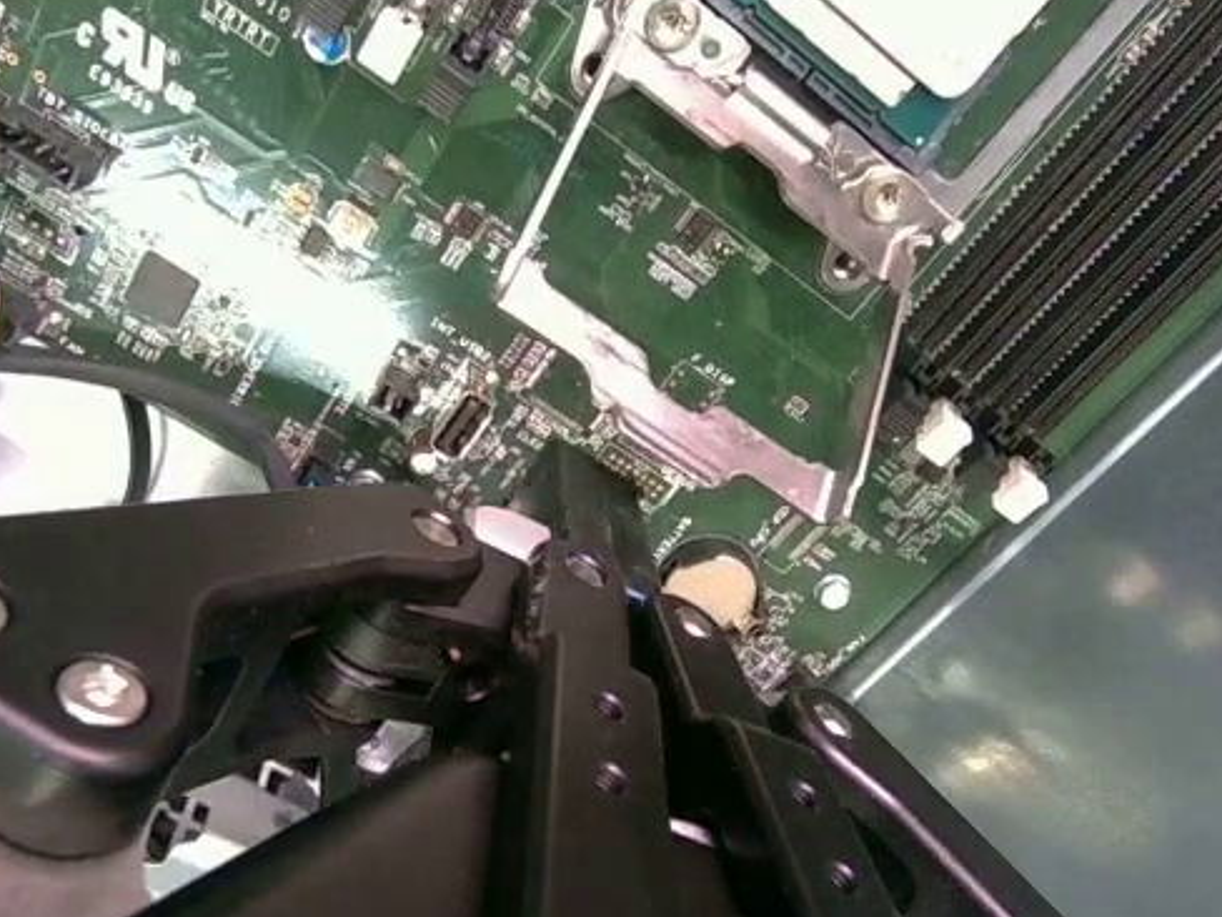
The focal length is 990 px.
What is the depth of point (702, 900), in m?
0.086
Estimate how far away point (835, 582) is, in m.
0.212
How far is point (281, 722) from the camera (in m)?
0.105
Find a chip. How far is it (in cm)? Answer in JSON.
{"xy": [164, 289], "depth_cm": 18.3}
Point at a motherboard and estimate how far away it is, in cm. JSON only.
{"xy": [697, 221], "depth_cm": 17.5}
